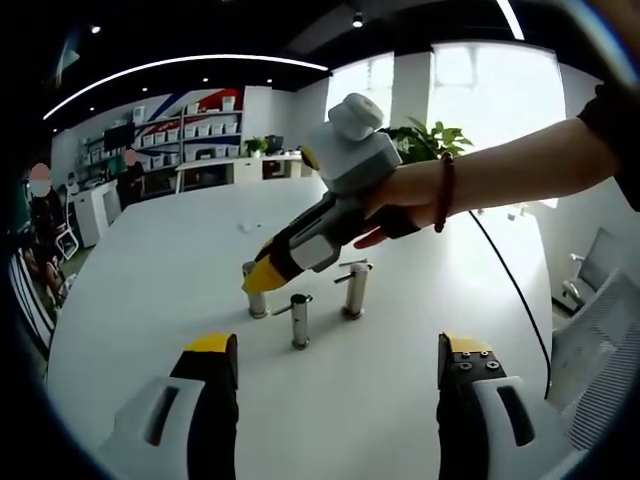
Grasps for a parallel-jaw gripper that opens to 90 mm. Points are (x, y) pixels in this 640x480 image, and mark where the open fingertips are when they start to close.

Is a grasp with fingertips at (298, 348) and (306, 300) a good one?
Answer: Yes

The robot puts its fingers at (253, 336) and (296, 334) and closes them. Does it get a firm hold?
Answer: No

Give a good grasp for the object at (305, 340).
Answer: [[272, 324], [330, 318]]

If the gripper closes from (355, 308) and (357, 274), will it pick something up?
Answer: Yes

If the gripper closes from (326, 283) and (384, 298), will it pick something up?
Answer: Yes

